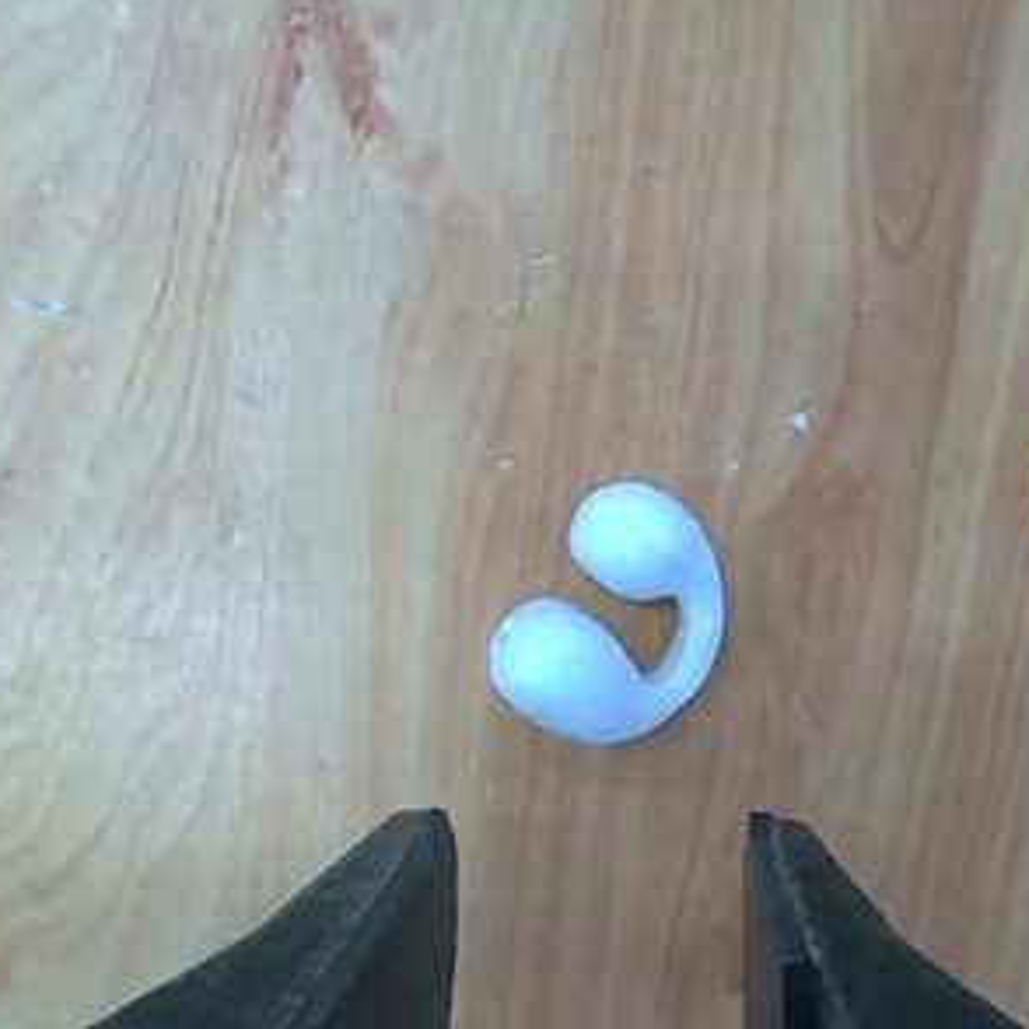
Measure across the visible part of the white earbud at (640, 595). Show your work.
Actual size ≈ 2.7 cm
Edge pixels: (550, 729), (693, 518)
Size in the image = √((693 - 550)² + (729 - 518)²) = 255 px
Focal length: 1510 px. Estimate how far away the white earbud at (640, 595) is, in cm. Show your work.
Distance from the camera = focal length × actual size / size in the image = 1510 × 2.7 / 255 = 16.0 cm
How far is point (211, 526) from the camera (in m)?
0.164
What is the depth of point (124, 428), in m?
0.161
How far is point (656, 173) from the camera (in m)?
0.158
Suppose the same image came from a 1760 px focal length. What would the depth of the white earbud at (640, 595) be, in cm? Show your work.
Distance from the camera = focal length × actual size / size in the image = 1760 × 2.7 / 255 = 18.6 cm
